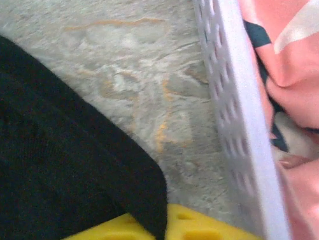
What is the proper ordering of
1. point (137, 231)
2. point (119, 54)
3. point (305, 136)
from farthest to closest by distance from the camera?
1. point (119, 54)
2. point (305, 136)
3. point (137, 231)

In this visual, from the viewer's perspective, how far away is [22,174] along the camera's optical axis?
0.469 ft

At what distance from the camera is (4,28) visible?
0.167 meters

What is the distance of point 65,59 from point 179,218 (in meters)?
0.127

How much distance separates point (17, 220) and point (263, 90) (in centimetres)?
15.5

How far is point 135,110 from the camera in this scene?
153mm

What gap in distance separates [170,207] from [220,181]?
0.064 m

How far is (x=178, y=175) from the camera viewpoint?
0.476ft

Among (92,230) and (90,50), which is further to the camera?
(90,50)

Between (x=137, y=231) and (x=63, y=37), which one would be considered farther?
(x=63, y=37)

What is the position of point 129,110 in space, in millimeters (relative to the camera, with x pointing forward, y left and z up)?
(153, 18, 6)

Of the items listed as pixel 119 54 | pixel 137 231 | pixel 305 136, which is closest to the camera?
pixel 137 231

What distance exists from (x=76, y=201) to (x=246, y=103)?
0.108 m

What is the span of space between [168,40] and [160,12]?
20 millimetres

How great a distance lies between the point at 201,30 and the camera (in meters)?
0.143

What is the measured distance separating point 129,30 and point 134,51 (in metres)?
0.015

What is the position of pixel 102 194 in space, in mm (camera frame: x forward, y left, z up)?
(138, 32, -42)

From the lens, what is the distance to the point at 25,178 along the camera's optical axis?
143 millimetres

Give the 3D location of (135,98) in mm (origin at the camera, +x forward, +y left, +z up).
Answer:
(154, 15, 13)

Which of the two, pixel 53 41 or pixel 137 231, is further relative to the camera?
pixel 53 41

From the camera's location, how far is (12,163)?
143mm

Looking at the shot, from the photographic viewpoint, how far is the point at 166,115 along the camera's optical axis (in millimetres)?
151

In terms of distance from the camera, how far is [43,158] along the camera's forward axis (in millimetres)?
141
